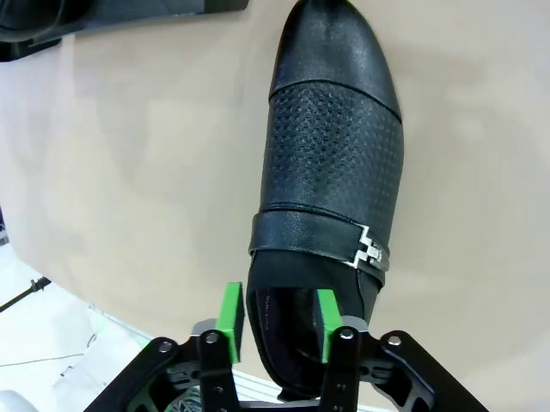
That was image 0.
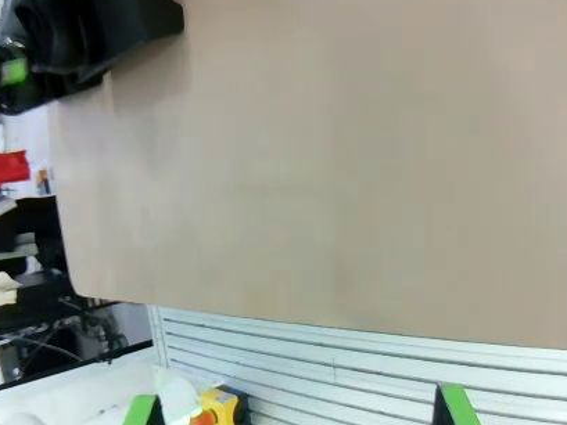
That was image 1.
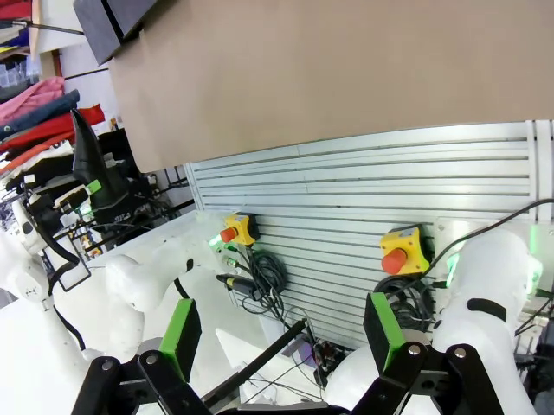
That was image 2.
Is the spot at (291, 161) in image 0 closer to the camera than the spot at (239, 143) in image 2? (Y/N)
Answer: Y
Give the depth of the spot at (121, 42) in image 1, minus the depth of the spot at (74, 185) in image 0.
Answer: 28.7 centimetres
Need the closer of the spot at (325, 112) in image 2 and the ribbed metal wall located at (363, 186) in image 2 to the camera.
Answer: the spot at (325, 112) in image 2
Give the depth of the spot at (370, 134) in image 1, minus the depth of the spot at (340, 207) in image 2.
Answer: -22.3 centimetres
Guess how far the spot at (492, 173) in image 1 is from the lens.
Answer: roughly 37.5 centimetres
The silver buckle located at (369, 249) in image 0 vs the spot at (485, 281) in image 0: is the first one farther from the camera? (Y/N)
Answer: N
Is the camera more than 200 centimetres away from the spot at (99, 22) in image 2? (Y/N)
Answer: N
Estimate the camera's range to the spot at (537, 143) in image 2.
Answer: roughly 34.8 centimetres
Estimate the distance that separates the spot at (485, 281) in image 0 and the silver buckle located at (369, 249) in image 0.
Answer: roughly 13.7 centimetres
